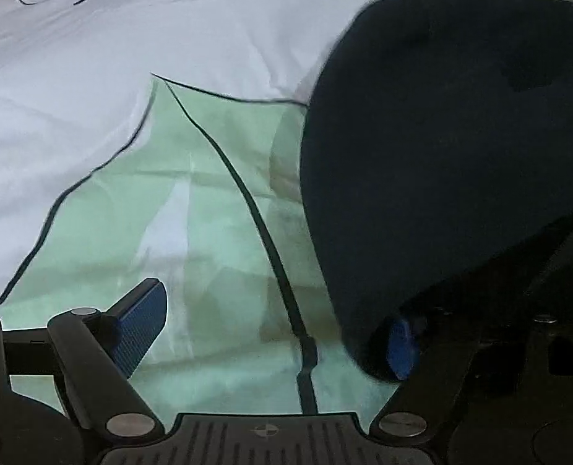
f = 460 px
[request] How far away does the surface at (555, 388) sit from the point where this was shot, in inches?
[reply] About 2.6 in.
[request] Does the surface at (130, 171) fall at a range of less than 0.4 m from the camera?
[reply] Yep.
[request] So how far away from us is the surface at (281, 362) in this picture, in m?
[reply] About 0.138 m.
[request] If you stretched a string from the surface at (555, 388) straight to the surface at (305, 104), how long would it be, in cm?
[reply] About 18.3 cm.
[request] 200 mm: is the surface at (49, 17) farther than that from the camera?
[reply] Yep.
